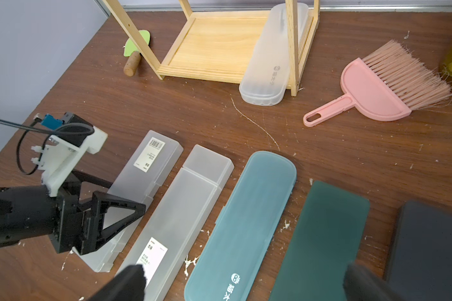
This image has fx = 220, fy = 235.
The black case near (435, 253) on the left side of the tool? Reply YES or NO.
NO

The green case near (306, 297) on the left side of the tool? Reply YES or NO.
NO

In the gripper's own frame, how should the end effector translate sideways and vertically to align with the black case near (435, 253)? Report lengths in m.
0.205 m to the right and 0.098 m down

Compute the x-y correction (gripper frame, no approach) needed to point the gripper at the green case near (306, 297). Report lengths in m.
0.076 m to the right and 0.148 m down

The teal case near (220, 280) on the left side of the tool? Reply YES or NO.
YES

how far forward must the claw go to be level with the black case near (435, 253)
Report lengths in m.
approx. 0.097 m

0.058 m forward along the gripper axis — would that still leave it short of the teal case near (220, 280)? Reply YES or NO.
YES

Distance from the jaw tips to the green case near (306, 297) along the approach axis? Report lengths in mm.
approx. 85 mm

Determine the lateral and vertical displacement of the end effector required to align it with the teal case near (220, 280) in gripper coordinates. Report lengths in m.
0.021 m to the left and 0.164 m down

